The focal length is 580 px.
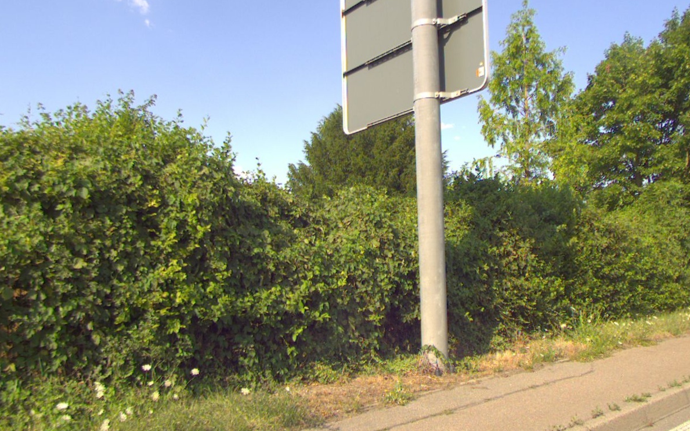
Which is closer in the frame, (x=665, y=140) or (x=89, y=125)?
(x=89, y=125)

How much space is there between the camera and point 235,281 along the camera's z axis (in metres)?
5.40

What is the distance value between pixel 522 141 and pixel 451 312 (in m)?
10.1

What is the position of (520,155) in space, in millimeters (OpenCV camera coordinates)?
(5404, -1776, 18013)

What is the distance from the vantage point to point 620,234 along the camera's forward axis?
10101 mm

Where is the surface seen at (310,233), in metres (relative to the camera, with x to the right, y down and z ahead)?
(-0.42, 0.21, 6.93)

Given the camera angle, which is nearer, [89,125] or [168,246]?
[168,246]

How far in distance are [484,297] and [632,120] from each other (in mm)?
18968

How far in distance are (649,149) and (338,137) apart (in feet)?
44.3

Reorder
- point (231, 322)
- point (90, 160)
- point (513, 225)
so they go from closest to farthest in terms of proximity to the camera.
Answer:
point (90, 160)
point (231, 322)
point (513, 225)

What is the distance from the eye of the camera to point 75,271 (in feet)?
14.7

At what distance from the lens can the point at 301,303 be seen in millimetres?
6152

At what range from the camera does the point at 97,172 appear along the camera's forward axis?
15.7ft

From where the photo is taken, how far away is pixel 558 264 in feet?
29.2

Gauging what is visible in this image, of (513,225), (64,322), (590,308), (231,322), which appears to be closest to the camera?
(64,322)

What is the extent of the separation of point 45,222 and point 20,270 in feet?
1.29

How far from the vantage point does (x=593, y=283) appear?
31.5 feet

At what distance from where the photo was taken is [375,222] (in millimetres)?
6959

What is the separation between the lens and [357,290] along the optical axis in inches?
249

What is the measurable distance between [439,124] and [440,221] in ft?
5.68

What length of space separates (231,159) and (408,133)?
42.5 ft

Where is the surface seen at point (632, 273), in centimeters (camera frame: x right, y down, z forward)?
(501, 98, 1011)

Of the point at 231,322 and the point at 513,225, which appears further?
the point at 513,225
